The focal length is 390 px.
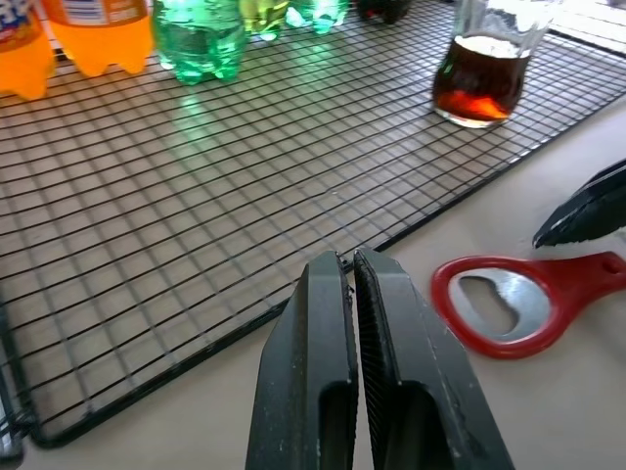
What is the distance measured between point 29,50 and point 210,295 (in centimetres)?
17.8

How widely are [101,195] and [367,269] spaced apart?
0.506 ft

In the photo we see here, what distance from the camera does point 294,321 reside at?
7.0 cm

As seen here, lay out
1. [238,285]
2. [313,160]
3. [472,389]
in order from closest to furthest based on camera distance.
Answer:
[472,389] → [238,285] → [313,160]

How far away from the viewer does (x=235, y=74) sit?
283 millimetres

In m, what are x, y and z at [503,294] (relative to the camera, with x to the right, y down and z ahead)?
(0.081, 0.026, 0.166)

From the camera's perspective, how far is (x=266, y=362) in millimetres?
67

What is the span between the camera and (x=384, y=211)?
0.628 ft

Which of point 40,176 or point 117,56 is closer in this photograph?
point 40,176

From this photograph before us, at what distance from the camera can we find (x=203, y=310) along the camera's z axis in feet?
0.474

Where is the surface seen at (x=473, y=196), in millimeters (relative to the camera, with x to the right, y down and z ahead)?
(86, -21, 209)

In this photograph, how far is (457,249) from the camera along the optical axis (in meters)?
0.180

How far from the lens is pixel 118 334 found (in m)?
0.135

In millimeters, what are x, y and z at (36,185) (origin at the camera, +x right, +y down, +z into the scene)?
(-136, -24, 185)

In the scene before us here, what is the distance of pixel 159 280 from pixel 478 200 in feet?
0.532

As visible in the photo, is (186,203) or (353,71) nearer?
(186,203)

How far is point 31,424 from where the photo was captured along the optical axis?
11.1 cm

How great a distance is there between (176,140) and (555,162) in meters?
0.229

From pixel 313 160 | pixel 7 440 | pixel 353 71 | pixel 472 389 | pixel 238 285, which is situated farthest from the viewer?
pixel 353 71

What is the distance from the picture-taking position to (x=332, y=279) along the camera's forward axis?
0.264ft

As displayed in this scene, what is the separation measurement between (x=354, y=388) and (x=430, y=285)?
115 millimetres

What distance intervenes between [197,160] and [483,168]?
0.165 meters

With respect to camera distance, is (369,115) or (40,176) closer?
(40,176)
